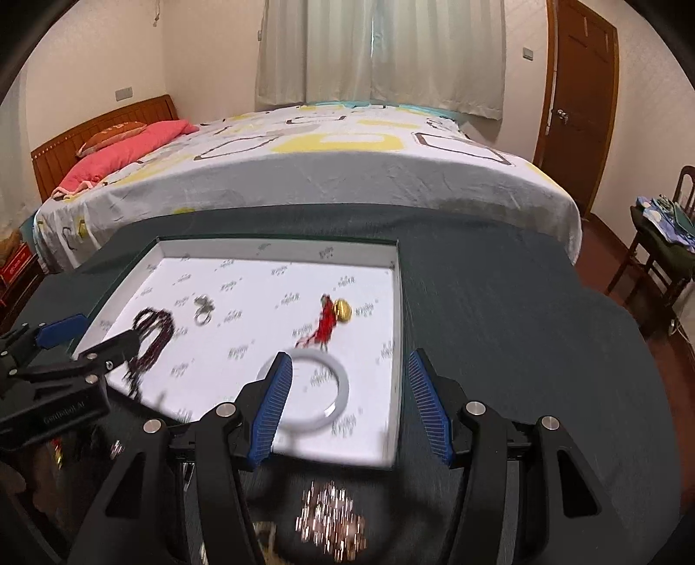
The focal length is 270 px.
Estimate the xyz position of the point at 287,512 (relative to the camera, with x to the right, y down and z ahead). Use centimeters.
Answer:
(-3.9, 13.6, 11.9)

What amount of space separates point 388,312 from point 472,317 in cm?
8.5

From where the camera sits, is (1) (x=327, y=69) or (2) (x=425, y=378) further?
(1) (x=327, y=69)

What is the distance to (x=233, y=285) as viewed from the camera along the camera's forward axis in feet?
0.876

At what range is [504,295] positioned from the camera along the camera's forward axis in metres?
0.264

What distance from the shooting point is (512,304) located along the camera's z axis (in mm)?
251

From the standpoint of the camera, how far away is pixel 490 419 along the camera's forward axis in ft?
0.220

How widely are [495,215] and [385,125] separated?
0.493m

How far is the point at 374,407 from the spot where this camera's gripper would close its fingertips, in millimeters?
64

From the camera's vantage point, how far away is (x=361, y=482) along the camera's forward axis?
13.6 cm

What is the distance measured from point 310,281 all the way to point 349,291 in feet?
0.137

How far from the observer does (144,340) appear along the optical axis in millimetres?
208

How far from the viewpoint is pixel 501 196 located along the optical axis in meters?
0.394

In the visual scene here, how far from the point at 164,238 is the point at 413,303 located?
32.8 cm

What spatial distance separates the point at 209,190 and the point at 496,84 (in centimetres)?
180.3

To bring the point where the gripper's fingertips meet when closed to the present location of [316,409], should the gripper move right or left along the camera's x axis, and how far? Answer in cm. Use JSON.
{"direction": "left", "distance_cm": 2.5}

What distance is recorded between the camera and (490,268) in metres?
0.303

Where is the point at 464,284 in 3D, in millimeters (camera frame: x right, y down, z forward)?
(125, -8, 276)

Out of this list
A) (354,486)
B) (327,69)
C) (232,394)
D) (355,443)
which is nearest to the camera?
(354,486)

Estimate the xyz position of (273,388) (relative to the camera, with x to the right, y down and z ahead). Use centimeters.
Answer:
(-2.9, 3.6, 9.2)

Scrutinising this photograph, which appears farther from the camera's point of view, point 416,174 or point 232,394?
point 416,174

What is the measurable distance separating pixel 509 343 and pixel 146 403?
32.7 cm

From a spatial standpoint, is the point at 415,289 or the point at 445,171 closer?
the point at 415,289

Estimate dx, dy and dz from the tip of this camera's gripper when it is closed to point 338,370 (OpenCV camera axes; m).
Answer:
(-0.010, 0.021, 0.060)

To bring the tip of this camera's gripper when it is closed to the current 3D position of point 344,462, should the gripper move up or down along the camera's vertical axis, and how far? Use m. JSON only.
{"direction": "down", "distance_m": 0.073}

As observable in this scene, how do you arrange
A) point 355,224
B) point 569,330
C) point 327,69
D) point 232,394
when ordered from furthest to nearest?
point 327,69, point 355,224, point 569,330, point 232,394

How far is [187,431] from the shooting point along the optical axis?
0.063 metres
